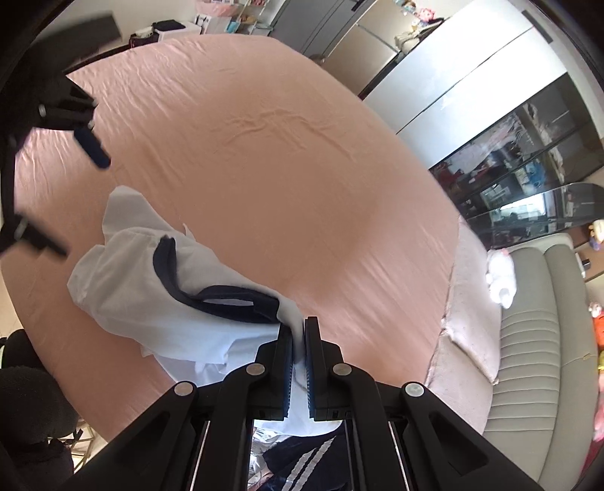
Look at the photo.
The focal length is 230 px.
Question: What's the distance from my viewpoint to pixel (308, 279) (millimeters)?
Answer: 461 millimeters

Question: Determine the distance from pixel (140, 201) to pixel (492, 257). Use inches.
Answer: 49.8 inches

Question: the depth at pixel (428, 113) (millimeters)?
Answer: 1340 millimeters

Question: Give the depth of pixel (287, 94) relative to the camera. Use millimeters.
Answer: 657 millimeters

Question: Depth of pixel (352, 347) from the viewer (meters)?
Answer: 0.455 meters

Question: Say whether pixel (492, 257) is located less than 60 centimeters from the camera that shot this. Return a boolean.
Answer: false

